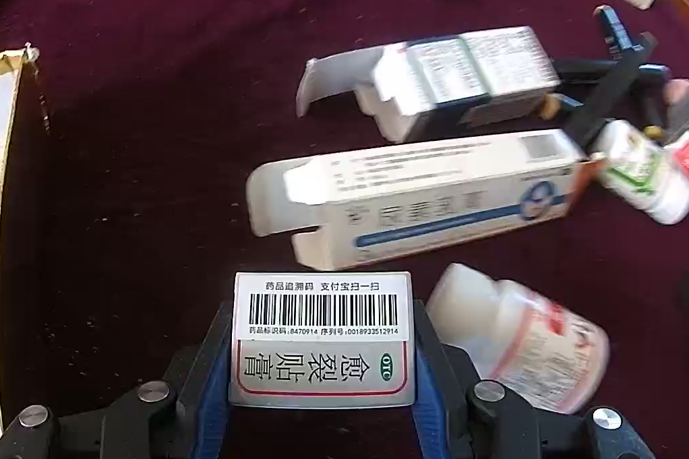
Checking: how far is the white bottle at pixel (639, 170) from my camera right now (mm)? Around 154 millimetres.
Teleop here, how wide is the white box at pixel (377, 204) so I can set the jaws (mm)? I'd say 38 millimetres.
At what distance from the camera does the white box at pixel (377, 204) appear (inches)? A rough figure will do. It's roughly 5 inches from the lens.
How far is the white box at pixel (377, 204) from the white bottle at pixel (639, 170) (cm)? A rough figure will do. I'd say 14 centimetres.
